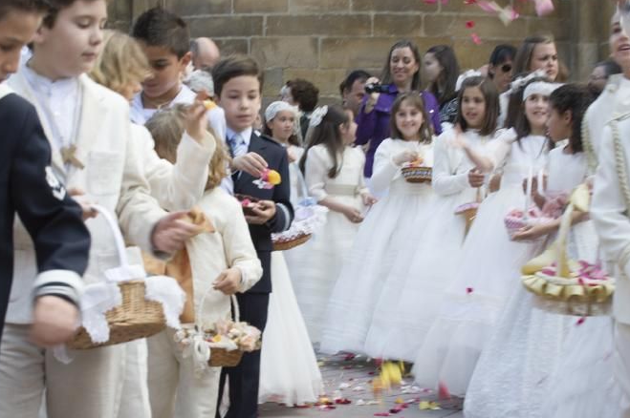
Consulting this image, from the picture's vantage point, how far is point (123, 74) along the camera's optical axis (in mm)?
5576

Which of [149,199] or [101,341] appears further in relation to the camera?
[149,199]

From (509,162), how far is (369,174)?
3903 mm

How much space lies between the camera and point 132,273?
4.37 m

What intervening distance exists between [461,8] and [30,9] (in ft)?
46.7

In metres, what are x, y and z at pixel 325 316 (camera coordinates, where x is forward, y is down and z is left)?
(11.02, 0.75, -0.07)

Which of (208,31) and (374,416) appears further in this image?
(208,31)

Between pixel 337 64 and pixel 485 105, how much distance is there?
26.2 feet

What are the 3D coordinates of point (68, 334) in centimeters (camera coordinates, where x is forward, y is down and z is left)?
(367, 29, 58)

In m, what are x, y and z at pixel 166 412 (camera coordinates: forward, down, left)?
(6.04, 0.79, 0.57)

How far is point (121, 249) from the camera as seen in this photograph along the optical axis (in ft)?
14.5

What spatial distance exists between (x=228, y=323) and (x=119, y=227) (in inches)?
57.9

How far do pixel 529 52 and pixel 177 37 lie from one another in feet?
15.8

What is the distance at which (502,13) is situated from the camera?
12.7 metres

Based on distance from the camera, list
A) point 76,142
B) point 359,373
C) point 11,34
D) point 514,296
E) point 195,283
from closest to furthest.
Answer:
point 11,34 < point 76,142 < point 195,283 < point 514,296 < point 359,373

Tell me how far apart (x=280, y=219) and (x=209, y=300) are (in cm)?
107

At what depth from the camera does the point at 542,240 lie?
836cm

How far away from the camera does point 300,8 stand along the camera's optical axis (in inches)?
708

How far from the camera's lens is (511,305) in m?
8.51

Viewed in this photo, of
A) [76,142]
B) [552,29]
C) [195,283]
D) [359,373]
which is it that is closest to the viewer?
[76,142]

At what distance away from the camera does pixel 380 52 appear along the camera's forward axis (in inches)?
703

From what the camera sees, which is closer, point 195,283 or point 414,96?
point 195,283

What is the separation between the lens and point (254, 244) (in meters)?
7.42
